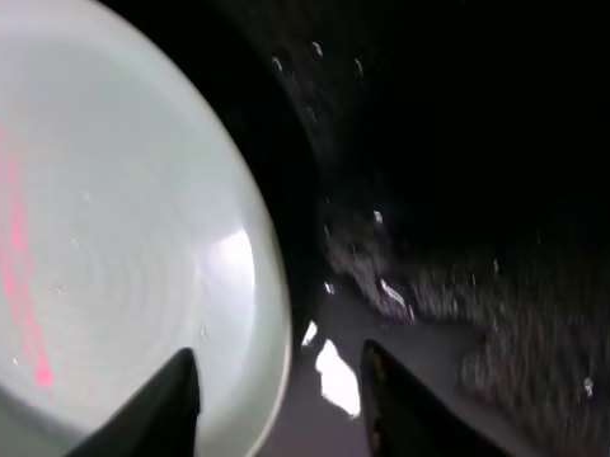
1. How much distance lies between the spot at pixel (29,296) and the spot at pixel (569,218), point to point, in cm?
Looks like 17.8 centimeters.
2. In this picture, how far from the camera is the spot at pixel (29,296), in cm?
It's roughly 15.0 centimeters from the lens.
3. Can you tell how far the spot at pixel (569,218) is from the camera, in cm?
Somewhere near 10.5 centimeters.
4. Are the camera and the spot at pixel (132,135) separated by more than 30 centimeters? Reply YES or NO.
NO
